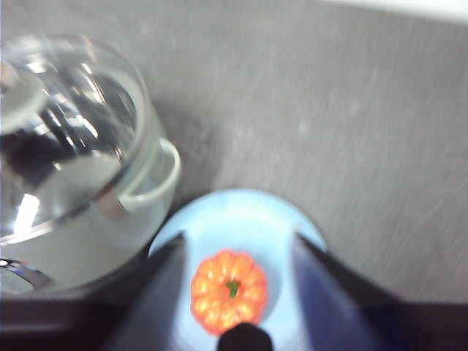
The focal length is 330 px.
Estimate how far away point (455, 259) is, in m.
0.37
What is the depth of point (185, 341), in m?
0.33
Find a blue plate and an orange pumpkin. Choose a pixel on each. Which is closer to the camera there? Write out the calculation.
Blue plate: pixel (254, 222), depth ≈ 39.2 cm
Orange pumpkin: pixel (229, 290), depth ≈ 30.0 cm
Comparison: 30.0 < 39.2
Closer: orange pumpkin
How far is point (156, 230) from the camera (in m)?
0.37
